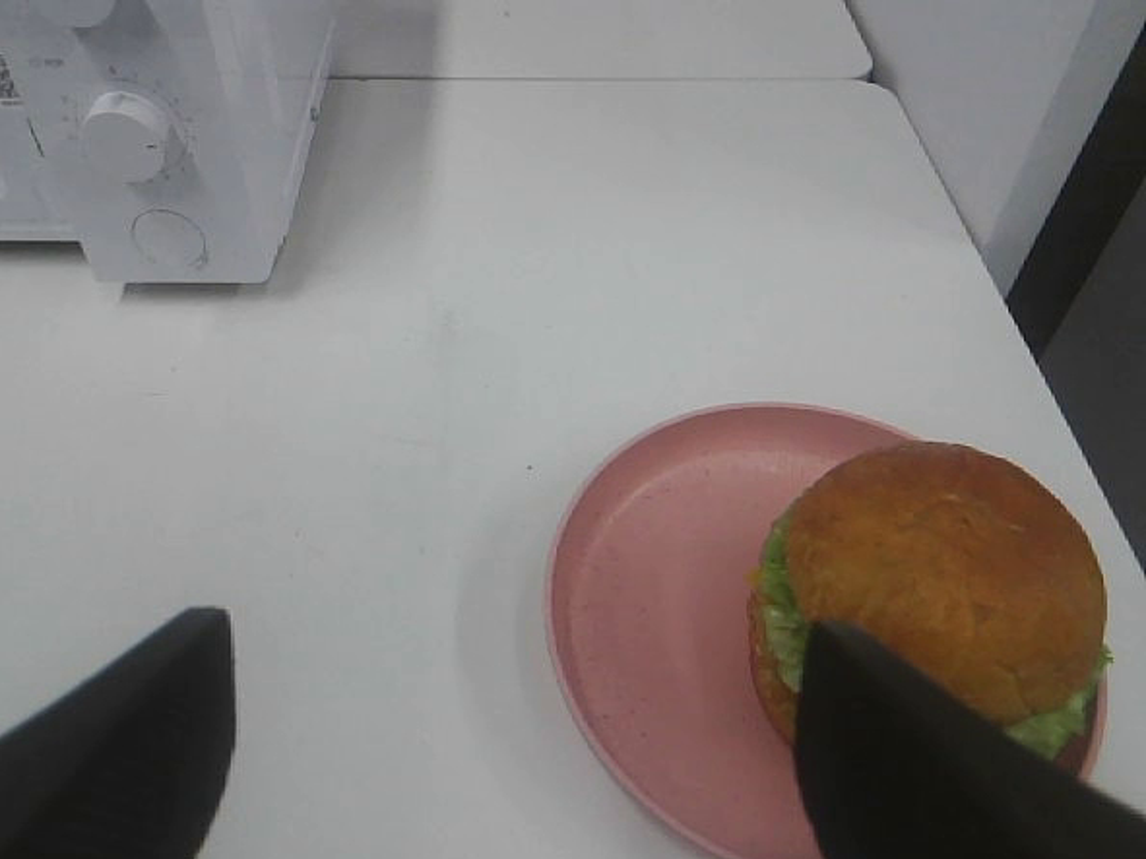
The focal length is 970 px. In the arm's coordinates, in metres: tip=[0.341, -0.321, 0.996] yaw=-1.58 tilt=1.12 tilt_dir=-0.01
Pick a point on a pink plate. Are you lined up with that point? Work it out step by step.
Pink plate: at (664, 602)
Spot straight below the gripper: below the picture
Error right in the picture ≈ 0.064 m
Error up in the picture ≈ 0.161 m
Picture right, in the arm's axes = (cos(yaw), sin(yaw)) = (cos(-1.58), sin(-1.58)) = (-0.009, -1.000)
Picture up, in the arm's axes = (-sin(yaw), cos(yaw)) = (1.000, -0.009)
Move = error right × picture right + error up × picture up = 0.064 × (-0.009, -1.000) + 0.161 × (1.000, -0.009) = (0.160, -0.065) m
Target = tip + move = (0.341, -0.321) + (0.160, -0.065) = (0.501, -0.386) m
Length of the move = √(0.160² + (-0.065)²) = 0.173 m
Lined up (within 0.02 m)? 0.173 ≥ 0.02, so no
